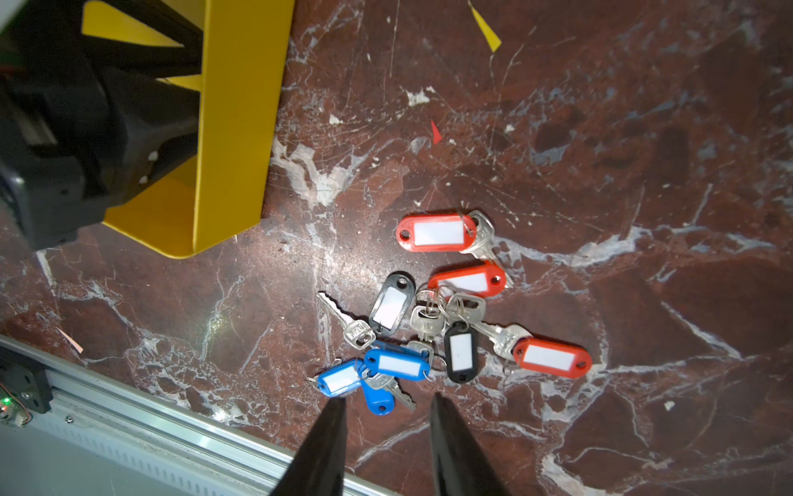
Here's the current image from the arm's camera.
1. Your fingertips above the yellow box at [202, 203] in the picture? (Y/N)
N
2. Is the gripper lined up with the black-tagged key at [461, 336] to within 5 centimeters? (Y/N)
N
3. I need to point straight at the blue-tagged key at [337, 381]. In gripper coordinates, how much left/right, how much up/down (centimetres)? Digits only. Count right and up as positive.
-4.2, -10.5
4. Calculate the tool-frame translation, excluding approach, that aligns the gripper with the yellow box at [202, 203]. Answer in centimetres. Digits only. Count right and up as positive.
-9.1, 4.6
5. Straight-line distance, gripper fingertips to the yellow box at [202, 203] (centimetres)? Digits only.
12.2
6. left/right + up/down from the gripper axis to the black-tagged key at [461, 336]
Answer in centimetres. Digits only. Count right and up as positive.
5.0, -4.7
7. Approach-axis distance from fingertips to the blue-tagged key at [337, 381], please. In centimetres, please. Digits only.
9.7
